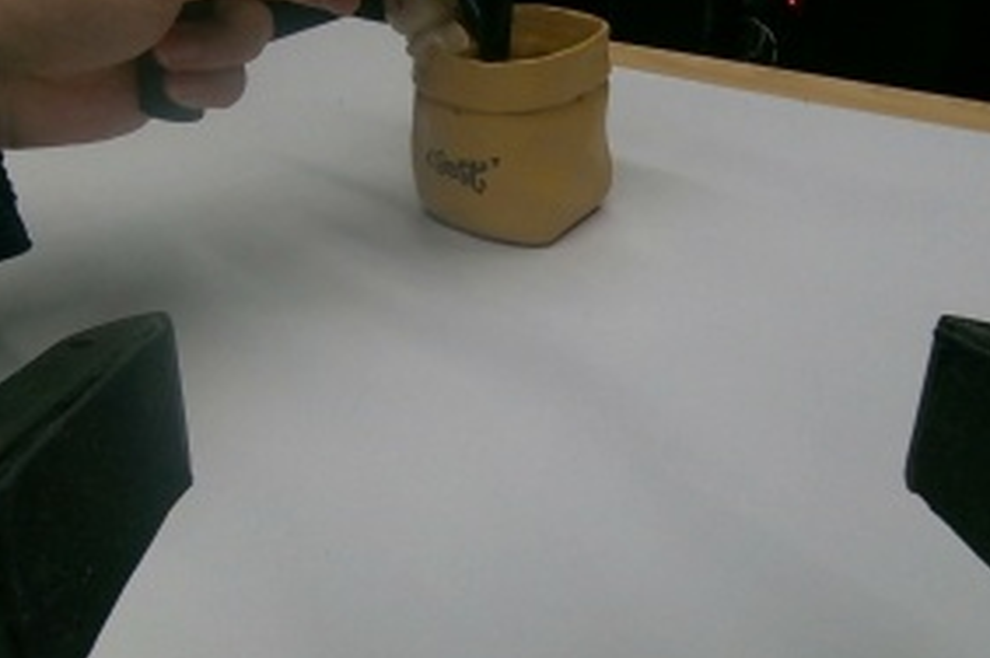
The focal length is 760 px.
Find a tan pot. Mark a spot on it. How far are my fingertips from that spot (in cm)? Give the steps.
Where the fingertips would meet: at (538, 355), depth ≈ 11.2 cm
Tan pot: at (512, 162), depth ≈ 28.8 cm
Ahead = object depth - fingertip depth = 28.8 - 11.2 = 17.6 cm
Right of the fingertips ≈ 0.4 cm
Down from the fingertips ≈ -6.3 cm
Straight-line distance = √(ahead² + right² + down²) = √(17.6² + 0.4² + (-6.3)²) = 18.7 cm
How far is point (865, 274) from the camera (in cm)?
27.4
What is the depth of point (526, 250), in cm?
30.9
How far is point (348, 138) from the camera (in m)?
0.425
